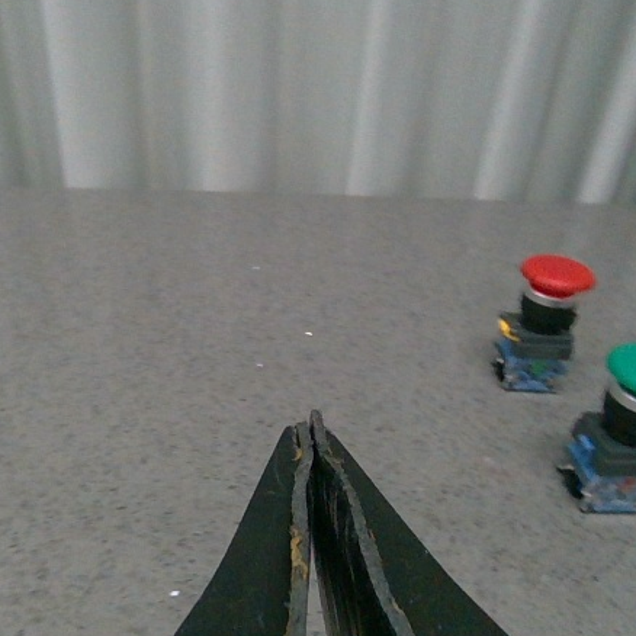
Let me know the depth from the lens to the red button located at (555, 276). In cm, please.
31 centimetres
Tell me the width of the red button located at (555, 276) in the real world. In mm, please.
38 millimetres
